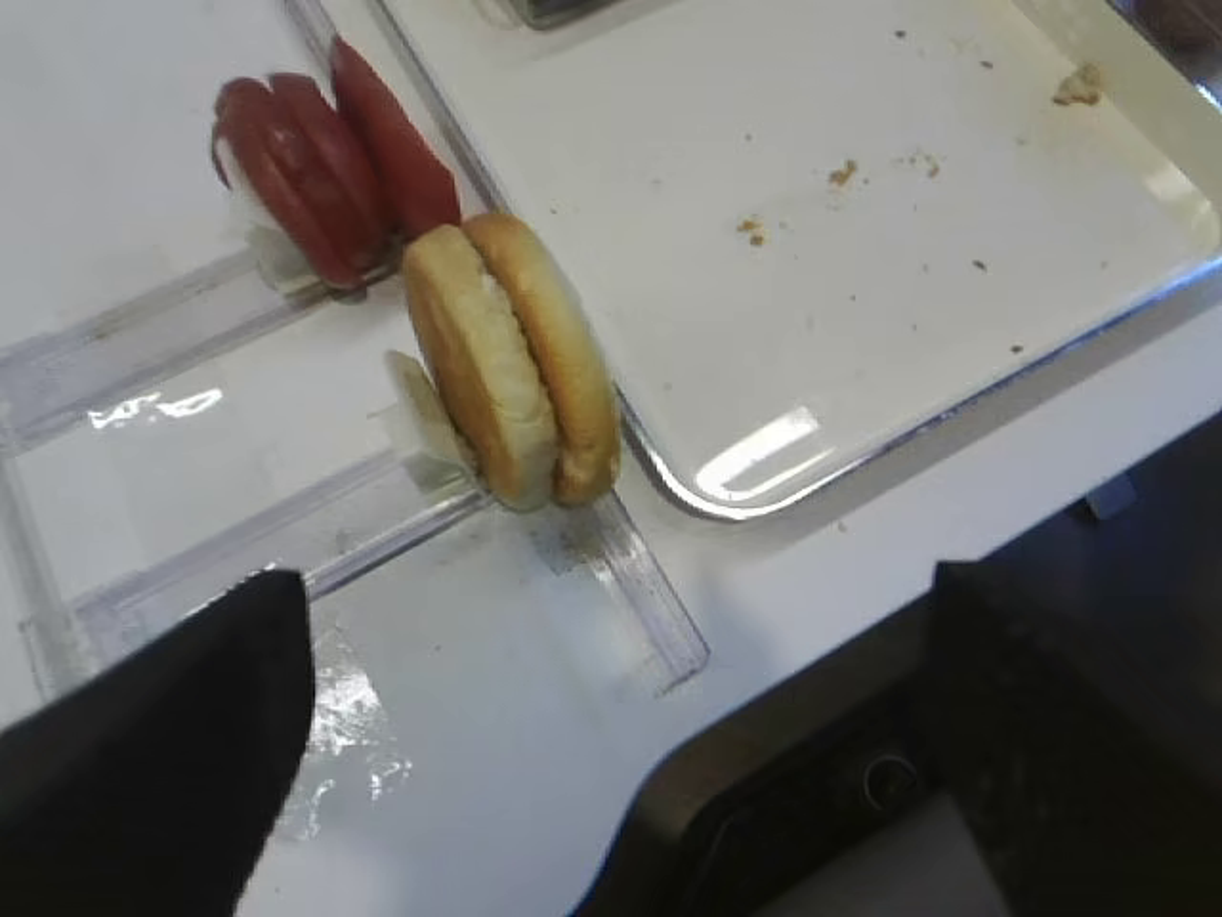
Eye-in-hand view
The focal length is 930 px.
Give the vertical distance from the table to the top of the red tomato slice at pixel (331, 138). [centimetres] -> It reaches 6.3 centimetres.
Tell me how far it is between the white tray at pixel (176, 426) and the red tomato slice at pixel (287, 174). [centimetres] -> Around 10.0 centimetres.
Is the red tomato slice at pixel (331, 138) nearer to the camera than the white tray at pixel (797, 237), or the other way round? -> The closer one is the red tomato slice.
